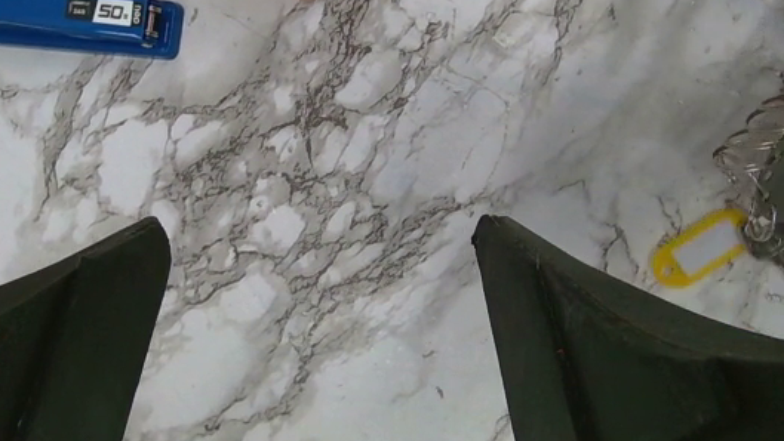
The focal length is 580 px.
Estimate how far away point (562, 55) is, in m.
0.286
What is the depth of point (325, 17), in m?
0.311
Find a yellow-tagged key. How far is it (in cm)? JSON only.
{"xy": [709, 244], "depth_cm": 27.0}
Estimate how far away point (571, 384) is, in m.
0.090
